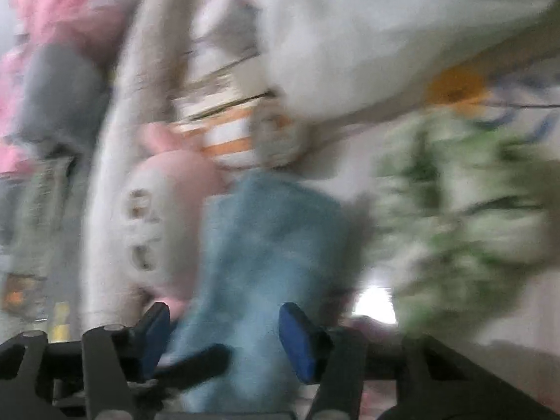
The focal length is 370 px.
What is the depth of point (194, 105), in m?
0.262
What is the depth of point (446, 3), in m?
0.089
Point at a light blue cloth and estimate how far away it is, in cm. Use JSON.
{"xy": [273, 239], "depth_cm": 16.5}
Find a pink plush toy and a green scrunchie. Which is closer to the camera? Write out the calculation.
Pink plush toy: pixel (163, 194), depth ≈ 20.0 cm
Green scrunchie: pixel (459, 212), depth ≈ 10.7 cm
Depths: 10.7 < 20.0
Closer to the camera: green scrunchie
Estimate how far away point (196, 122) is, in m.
0.251
